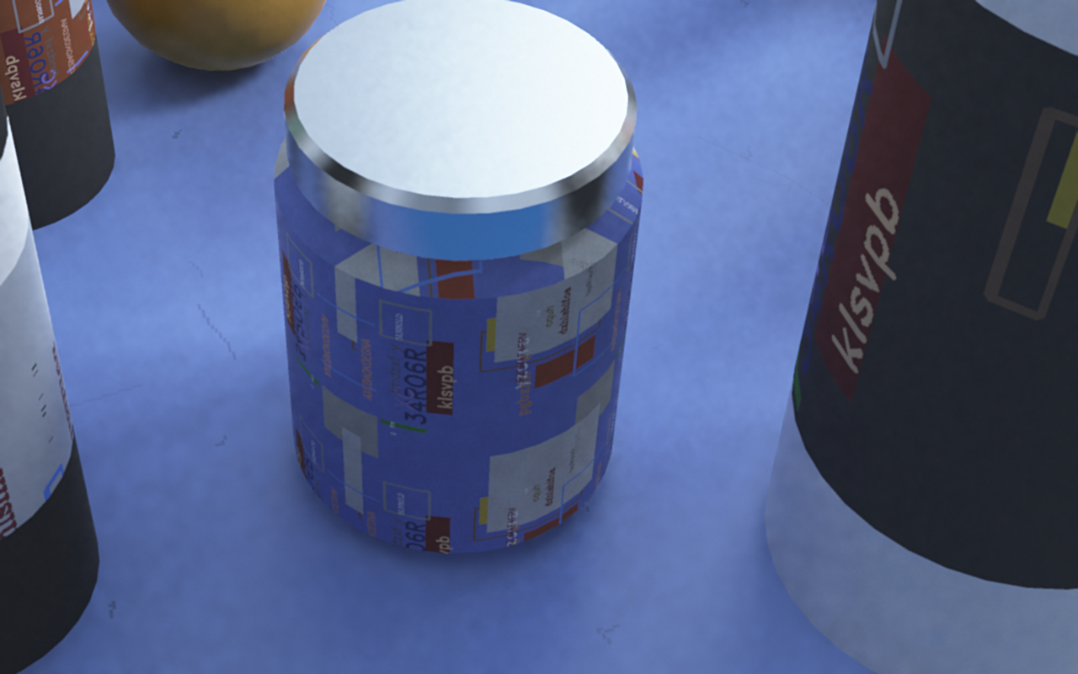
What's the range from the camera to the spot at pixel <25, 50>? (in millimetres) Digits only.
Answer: 402
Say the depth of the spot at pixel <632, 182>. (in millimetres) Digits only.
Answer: 332
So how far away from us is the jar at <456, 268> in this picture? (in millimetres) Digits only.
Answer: 309
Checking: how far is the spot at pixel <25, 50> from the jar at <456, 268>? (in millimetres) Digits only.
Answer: 151
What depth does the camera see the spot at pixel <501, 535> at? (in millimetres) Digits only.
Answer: 361
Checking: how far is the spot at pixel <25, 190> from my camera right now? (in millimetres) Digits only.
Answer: 427
